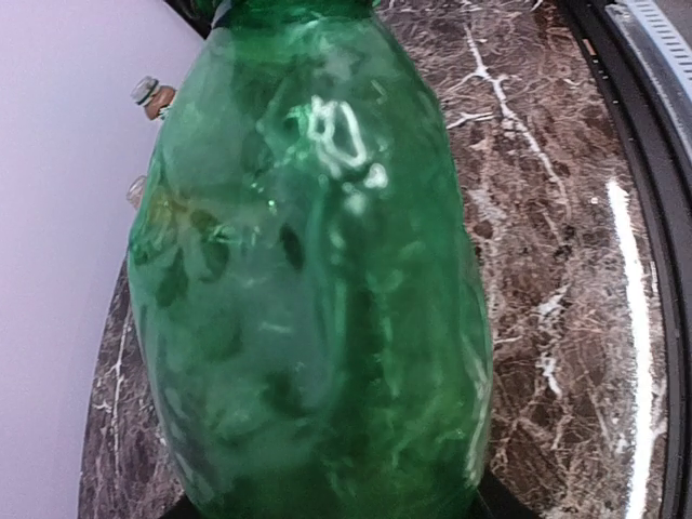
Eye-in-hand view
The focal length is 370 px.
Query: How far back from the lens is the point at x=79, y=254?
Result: Estimated at 53.2cm.
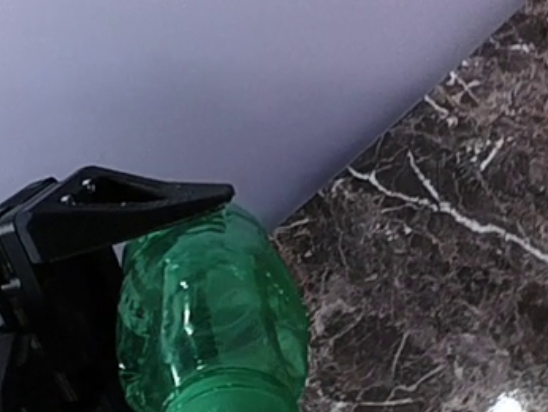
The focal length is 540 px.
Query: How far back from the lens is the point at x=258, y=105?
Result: Estimated at 56.1cm.
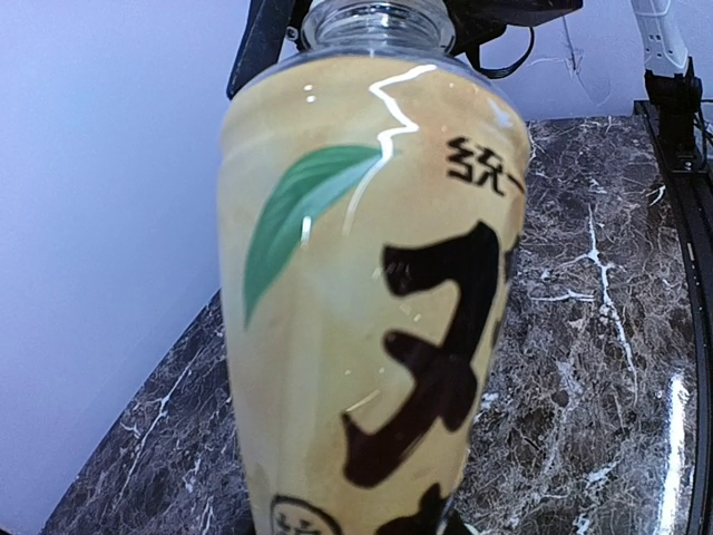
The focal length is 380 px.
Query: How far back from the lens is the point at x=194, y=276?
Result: Estimated at 67.0cm.
